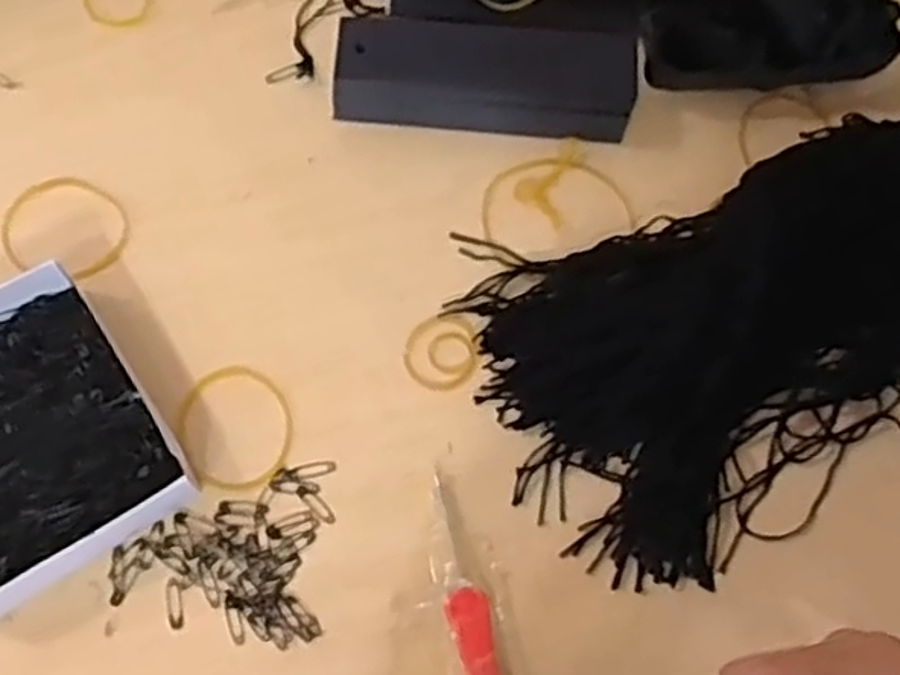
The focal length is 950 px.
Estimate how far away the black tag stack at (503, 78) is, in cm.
40.4
